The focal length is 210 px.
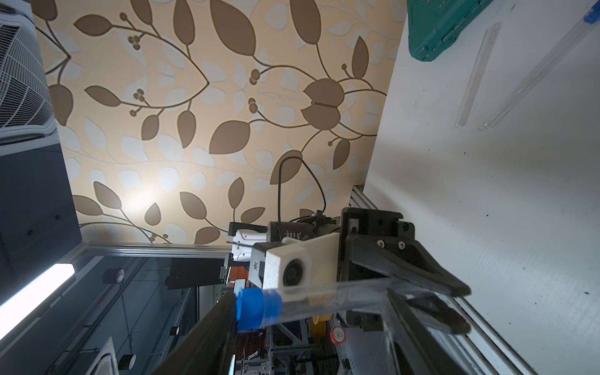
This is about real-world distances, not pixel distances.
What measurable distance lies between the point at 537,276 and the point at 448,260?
0.130 metres

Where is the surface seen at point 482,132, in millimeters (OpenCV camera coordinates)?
(293, -78, 346)

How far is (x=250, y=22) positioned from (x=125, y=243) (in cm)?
84.5

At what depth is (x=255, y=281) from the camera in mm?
185

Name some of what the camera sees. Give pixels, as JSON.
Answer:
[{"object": "blue stopper", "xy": [257, 309]}]

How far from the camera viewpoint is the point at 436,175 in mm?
431

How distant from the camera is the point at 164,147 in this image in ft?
2.217

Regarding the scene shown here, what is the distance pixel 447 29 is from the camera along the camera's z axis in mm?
392

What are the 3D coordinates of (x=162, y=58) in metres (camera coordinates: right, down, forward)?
(-0.399, -0.326, 0.588)

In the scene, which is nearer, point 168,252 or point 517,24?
point 517,24

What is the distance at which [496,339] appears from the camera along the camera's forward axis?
0.306m

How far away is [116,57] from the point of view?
57.5 centimetres

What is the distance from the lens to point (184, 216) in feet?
2.549

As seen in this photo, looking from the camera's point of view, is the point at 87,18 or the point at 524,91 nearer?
the point at 524,91

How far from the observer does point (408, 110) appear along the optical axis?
53.3 cm

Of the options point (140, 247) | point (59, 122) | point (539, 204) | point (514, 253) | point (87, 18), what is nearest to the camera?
point (539, 204)

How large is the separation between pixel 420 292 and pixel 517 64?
0.366 metres

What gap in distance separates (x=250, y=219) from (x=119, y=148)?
0.469 metres
